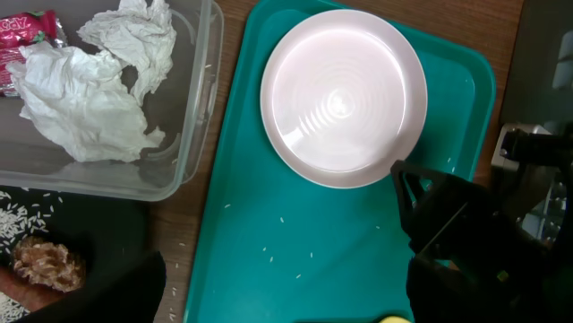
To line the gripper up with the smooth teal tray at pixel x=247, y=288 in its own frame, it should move 4.5 centimeters to the left and 20.2 centimeters down.
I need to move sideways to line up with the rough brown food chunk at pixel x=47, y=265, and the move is 22.6 centimeters to the left.
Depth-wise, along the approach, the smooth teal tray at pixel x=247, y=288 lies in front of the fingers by 16.3 centimeters.
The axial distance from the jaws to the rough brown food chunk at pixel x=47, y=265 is 13.0 centimeters.
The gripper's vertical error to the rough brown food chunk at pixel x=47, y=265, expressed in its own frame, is 13.4 centimeters down.
